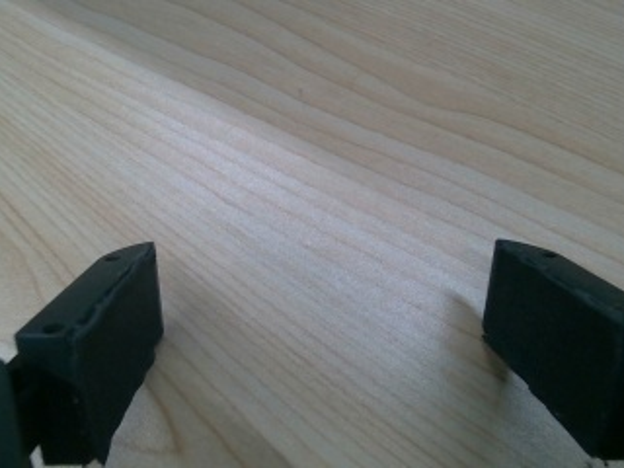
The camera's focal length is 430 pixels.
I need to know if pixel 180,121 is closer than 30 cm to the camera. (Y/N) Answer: Y.
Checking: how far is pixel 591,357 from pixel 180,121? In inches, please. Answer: 4.9 in or so.
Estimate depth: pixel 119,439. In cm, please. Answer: About 9.1 cm.
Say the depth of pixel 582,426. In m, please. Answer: Pixel 582,426 sits about 0.069 m away.
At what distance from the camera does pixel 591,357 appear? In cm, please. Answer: I'd say 6.7 cm.
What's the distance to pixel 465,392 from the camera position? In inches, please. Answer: 4.0 in from the camera.
